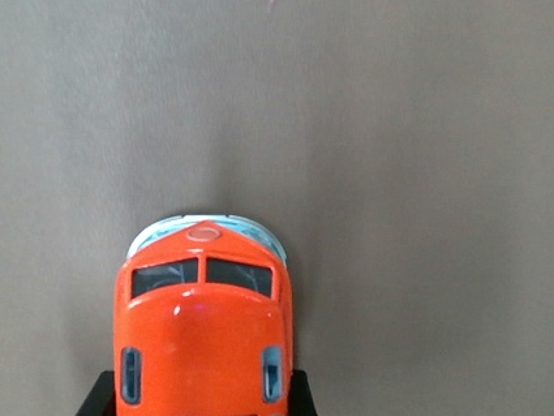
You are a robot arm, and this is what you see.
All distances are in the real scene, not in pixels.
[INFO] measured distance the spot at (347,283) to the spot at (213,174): 0.058 m
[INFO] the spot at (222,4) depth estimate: 0.160 m
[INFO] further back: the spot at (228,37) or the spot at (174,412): The spot at (228,37)
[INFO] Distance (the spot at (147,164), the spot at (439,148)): 0.097 m
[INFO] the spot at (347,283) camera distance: 0.174 m
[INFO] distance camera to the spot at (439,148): 0.172 m
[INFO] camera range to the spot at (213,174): 0.166 m
